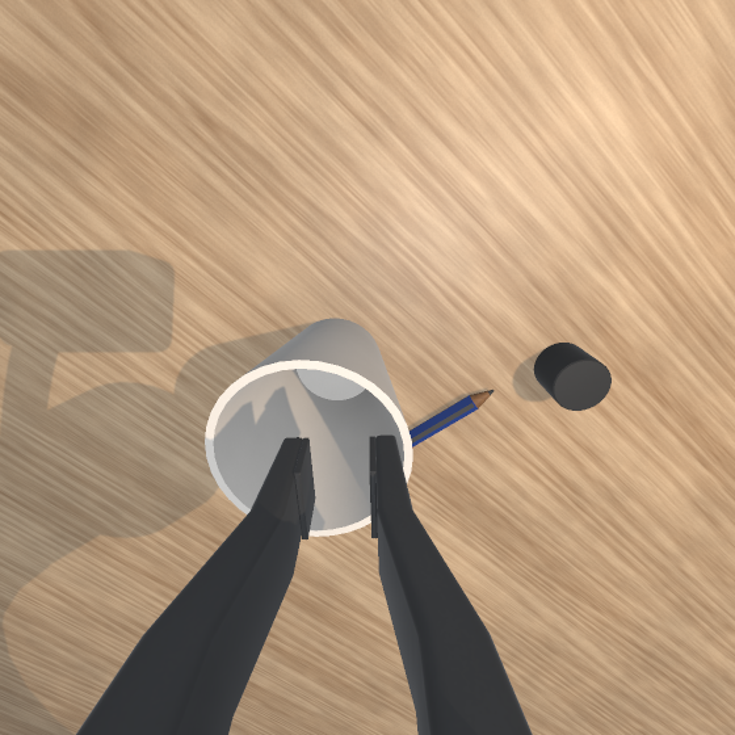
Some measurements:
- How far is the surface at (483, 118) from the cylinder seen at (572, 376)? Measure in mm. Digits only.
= 128
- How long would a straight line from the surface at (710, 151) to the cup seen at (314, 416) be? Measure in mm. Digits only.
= 227
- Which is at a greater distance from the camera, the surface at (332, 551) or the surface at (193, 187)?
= surface at (332, 551)
